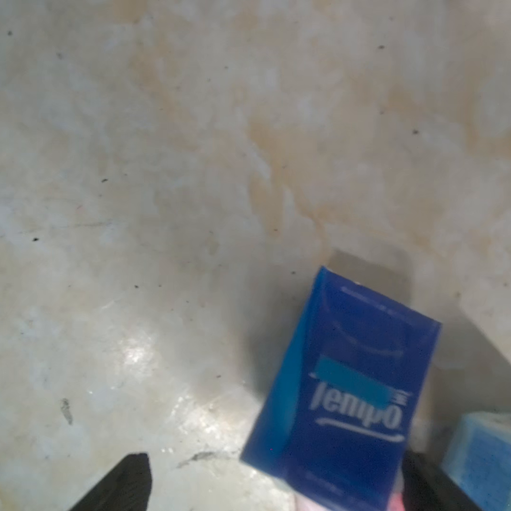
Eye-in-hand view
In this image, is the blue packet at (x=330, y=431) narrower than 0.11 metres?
Yes.
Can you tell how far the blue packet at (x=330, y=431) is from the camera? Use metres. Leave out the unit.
0.110
